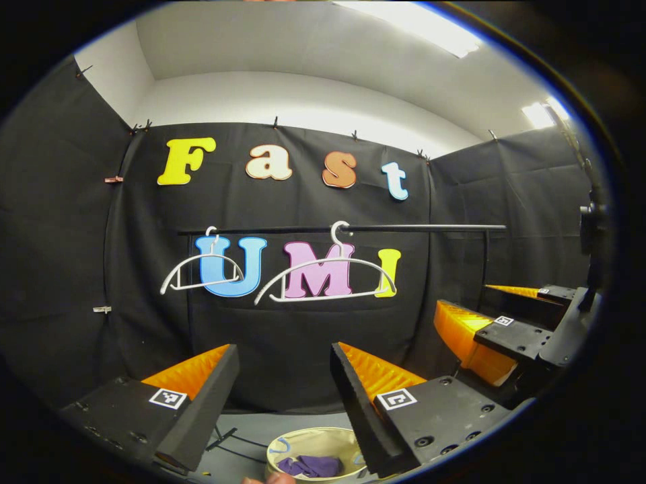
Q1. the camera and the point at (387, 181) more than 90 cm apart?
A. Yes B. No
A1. A. Yes

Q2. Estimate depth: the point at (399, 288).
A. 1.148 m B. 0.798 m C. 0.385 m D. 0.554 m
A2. A. 1.148 m

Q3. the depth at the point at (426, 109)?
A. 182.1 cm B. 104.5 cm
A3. A. 182.1 cm

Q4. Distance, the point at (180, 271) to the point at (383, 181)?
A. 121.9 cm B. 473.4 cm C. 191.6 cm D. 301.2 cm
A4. A. 121.9 cm

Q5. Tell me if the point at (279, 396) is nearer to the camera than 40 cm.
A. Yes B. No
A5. B. No

